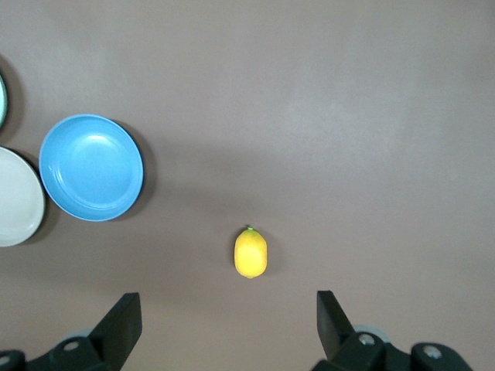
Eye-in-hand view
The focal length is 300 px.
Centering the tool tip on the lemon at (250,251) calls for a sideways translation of 15 millimeters right.
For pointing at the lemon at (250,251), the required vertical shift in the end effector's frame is down.
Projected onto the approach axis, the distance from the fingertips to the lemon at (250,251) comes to 333 millimeters.
